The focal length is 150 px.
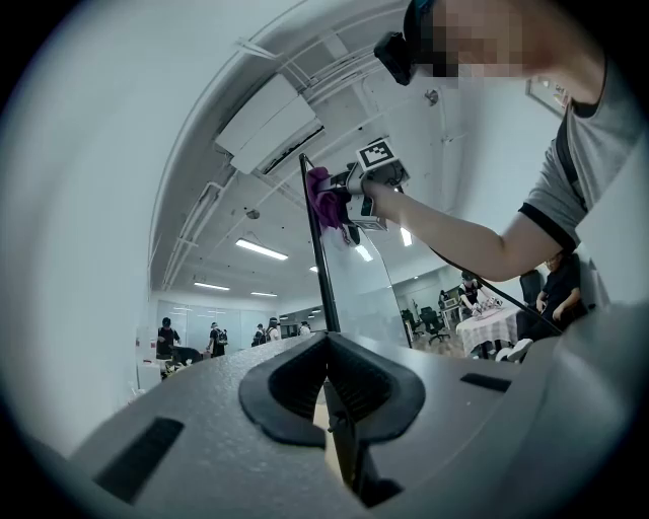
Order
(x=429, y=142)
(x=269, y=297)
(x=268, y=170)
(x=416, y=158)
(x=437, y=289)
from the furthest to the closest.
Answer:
(x=269, y=297)
(x=437, y=289)
(x=416, y=158)
(x=429, y=142)
(x=268, y=170)

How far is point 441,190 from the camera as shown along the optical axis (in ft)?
8.26

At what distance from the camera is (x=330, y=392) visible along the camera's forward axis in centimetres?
16.5

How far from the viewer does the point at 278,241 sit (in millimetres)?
4031

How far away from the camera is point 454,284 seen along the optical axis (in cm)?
424.0

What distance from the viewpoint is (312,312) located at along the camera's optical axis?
218.64 inches

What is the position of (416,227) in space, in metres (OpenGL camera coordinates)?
(0.159, 0.052, -0.238)

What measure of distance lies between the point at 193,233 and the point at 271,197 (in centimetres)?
147.9

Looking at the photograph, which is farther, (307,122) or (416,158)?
(416,158)

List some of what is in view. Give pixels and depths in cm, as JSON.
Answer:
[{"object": "cloth", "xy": [328, 198], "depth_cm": 31.2}]

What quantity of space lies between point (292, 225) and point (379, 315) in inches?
131.36

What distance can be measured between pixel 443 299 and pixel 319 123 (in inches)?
239.16

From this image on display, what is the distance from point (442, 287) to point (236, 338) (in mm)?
7180

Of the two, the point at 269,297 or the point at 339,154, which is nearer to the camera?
the point at 339,154

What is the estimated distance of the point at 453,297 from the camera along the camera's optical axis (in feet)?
14.30

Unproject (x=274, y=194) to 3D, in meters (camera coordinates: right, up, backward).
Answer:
(-0.884, 1.154, -2.593)

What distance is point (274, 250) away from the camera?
10.001ft

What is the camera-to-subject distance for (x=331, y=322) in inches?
8.71
